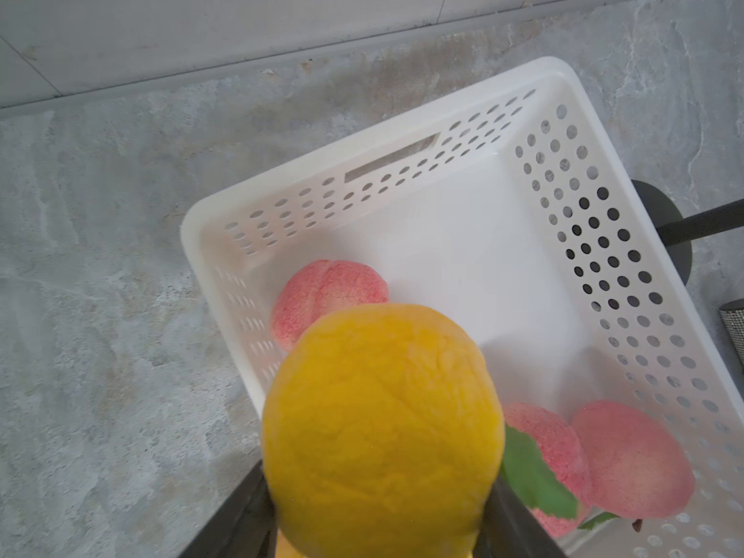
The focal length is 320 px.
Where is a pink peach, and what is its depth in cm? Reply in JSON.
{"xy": [328, 286], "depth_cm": 17.7}
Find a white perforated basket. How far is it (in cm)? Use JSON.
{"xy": [478, 197], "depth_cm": 26.2}
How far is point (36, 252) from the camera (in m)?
0.218
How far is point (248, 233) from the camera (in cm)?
19.2
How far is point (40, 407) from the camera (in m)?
0.208
